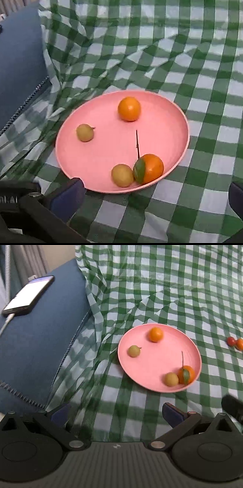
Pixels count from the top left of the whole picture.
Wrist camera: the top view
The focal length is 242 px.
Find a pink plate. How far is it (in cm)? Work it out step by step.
Location: (102, 147)
Edges: (59, 166), (185, 116)
Size in the image = √((185 − 59)² + (166 − 116)²) = 136 px
Real size ≈ 19.9 cm
Distance = focal length × real size ÷ size in the image = 242 × 19.9 ÷ 136 = 35.4 cm
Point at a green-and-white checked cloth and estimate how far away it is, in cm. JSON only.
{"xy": [223, 6], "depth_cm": 53.7}
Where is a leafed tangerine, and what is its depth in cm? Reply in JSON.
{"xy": [151, 168], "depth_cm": 29.1}
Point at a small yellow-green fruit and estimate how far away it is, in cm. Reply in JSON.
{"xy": [84, 132], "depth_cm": 36.0}
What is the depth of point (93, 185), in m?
0.310
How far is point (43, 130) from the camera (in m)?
0.390
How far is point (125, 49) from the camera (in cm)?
55.5
